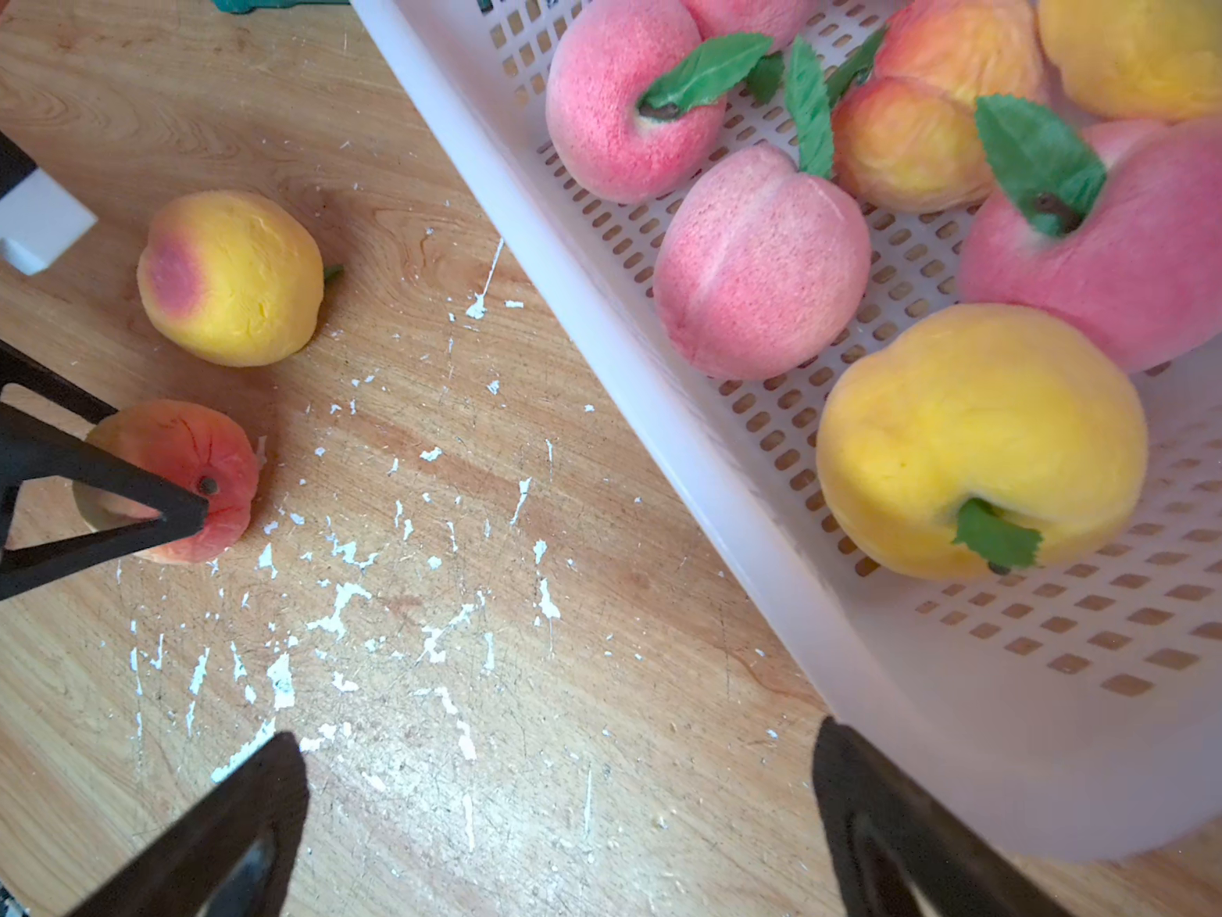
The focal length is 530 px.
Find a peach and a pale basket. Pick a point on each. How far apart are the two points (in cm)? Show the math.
Peach: pixel (762, 265), depth ~ 17.2 cm
Pale basket: pixel (1095, 698), depth ~ 11.1 cm
Offset in the image plane ~ 11.6 cm
Depth offset = 17.2 - 11.1 = 6.1 cm
Total distance = sqrt(offset in the image plane**2 + depth offset**2) = sqrt(11.6**2 + 6.1**2) = 13.1 cm
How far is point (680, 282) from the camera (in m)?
0.189
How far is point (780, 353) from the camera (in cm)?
18.5
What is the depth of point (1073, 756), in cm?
10.0
